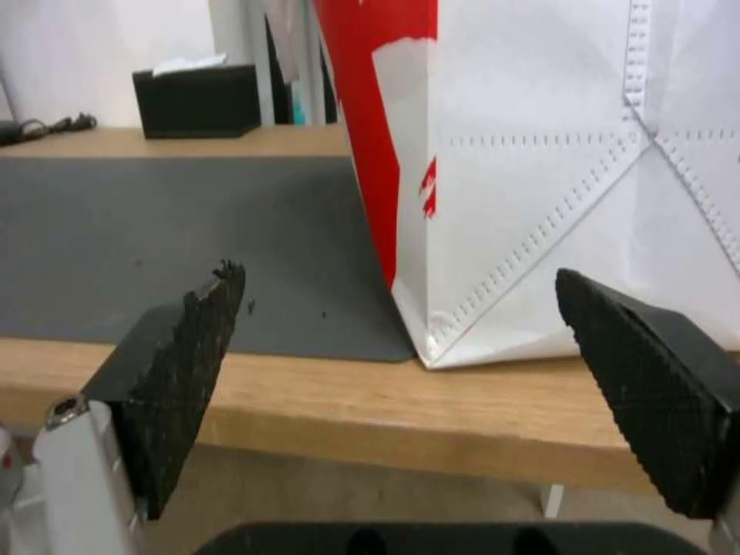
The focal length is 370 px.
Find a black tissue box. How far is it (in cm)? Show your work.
Pixel: (214, 101)
Endpoints: (139, 107), (258, 99)
Size in pixels = sqrt((258 - 139)^2 + (107 - 99)^2) = 119 px
Real size: about 22.6 cm
Depth = focal length * real size / size in pixels = 370 * 22.6 / 119 = 70.3 cm
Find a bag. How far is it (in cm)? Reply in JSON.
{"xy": [533, 137], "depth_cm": 21.4}
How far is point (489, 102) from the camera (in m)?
0.21
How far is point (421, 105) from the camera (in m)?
0.22
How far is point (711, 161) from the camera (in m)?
0.21
